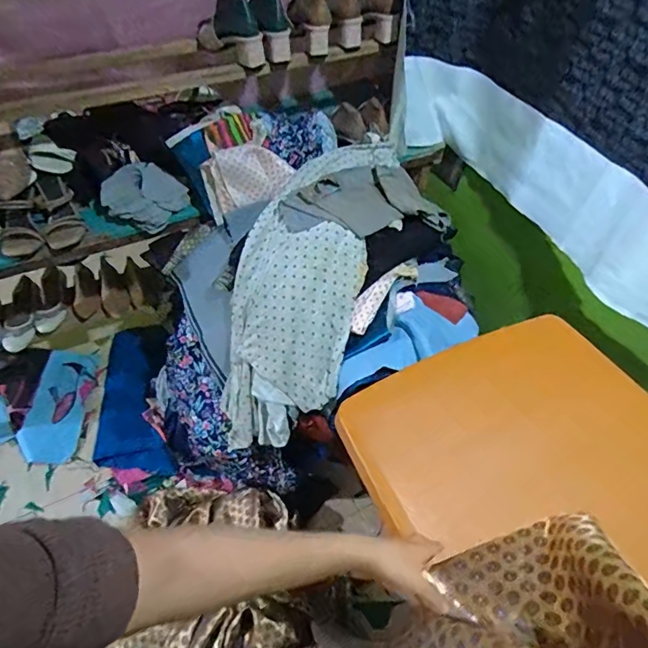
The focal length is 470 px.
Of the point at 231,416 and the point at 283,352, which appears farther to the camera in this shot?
the point at 231,416

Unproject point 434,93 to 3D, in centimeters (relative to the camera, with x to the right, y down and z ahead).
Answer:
(27.5, -57.6, 119.8)

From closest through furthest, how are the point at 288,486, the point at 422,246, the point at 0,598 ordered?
1. the point at 0,598
2. the point at 422,246
3. the point at 288,486

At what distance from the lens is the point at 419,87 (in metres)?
1.186

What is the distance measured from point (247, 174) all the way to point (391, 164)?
35.8 centimetres

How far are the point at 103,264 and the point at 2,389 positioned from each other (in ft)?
1.640

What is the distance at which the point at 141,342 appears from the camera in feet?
5.031

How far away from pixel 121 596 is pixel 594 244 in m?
1.095

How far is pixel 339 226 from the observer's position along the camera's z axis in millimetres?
966

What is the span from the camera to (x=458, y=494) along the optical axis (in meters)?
0.875

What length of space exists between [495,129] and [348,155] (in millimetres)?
377

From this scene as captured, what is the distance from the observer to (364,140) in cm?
118.1

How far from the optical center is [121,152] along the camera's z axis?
1.125m

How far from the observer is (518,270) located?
53.44 inches

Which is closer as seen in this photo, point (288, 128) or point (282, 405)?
point (282, 405)

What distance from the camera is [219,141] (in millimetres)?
1017

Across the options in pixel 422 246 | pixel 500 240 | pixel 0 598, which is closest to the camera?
pixel 0 598

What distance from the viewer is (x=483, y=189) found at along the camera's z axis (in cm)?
137.7

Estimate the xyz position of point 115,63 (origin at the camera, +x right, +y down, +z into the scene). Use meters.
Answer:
(-0.494, -0.616, 1.110)

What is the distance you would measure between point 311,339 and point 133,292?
714 millimetres

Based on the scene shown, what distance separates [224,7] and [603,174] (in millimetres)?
854

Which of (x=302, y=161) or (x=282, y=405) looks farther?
(x=302, y=161)

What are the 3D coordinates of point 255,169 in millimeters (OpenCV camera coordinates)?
(-155, -349, 1063)
